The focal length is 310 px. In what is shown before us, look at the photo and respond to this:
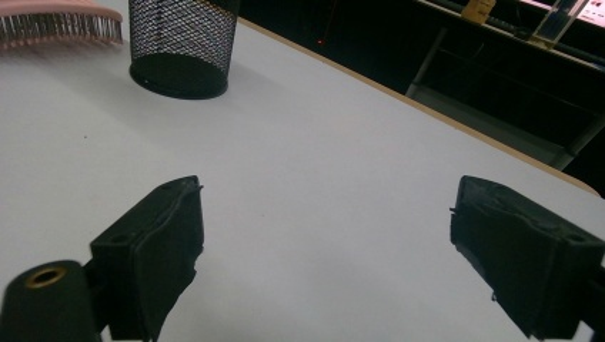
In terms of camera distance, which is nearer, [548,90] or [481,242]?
[481,242]

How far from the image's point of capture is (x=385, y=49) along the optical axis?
1.597m

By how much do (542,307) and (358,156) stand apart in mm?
207

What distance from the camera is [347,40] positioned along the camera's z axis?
1839 millimetres

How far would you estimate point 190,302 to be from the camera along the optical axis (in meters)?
0.129

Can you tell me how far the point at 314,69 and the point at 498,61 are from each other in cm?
145.1

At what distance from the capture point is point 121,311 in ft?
0.201

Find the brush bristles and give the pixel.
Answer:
(60, 22)

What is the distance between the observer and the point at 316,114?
1.005 feet

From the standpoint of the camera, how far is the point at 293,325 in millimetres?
134

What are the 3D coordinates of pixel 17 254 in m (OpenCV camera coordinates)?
(-0.113, 0.033, 0.123)

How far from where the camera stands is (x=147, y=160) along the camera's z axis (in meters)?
0.187

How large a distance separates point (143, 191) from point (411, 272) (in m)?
0.158

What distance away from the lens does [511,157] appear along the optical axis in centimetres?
37.3

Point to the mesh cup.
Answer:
[181, 43]

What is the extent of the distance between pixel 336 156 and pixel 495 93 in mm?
1604

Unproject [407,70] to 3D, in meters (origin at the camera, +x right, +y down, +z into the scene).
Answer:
(0.538, -0.513, 1.579)

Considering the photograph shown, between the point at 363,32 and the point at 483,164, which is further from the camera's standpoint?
the point at 363,32

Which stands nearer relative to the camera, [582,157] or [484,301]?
[484,301]
